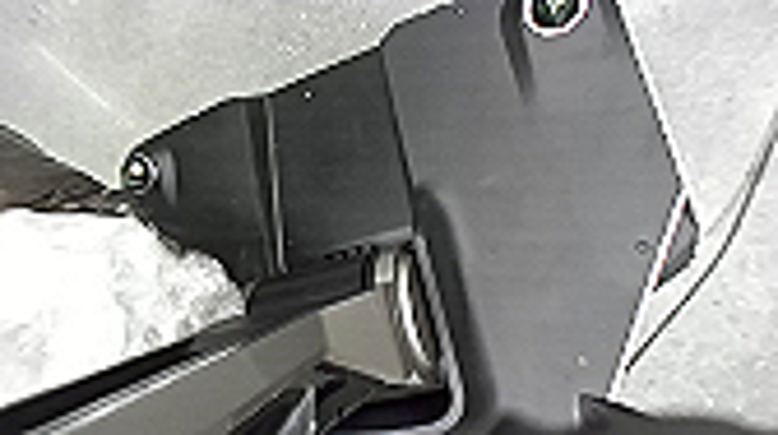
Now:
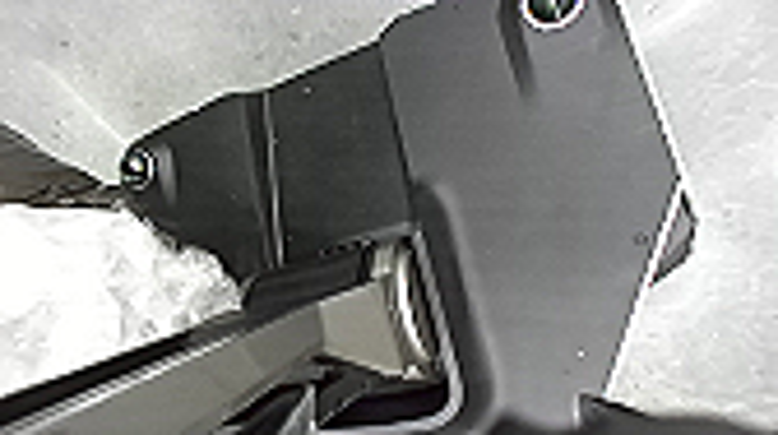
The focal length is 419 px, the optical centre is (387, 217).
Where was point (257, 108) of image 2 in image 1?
[257, 113]
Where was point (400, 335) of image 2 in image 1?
[401, 339]
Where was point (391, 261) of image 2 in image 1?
[388, 261]
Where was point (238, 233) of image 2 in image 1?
[236, 235]
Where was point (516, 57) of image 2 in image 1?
[511, 57]
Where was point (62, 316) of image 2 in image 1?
[60, 321]
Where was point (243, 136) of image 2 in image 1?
[240, 138]
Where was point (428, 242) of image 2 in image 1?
[428, 245]
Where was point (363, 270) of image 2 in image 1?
[361, 271]
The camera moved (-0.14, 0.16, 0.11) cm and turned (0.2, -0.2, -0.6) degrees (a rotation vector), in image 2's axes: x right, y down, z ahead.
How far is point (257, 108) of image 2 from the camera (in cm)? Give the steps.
Match in image 1: (257, 113)
Lens distortion: small
Without the rotation = (257, 113) rotated by (-0.2, 0.2, 0.6) degrees = (260, 113)
Parallax in y = 113 - 108 = 5 px, too small to triangulate
Estimated depth ≈ 54.8 cm
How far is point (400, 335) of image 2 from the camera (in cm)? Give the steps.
Match in image 1: (401, 339)
Lens distortion: small
Without the rotation = (401, 339) rotated by (-0.2, 0.2, 0.6) degrees = (401, 341)
Parallax in y = 341 - 335 = 6 px, too small to triangulate
Estimated depth ≈ 33.2 cm
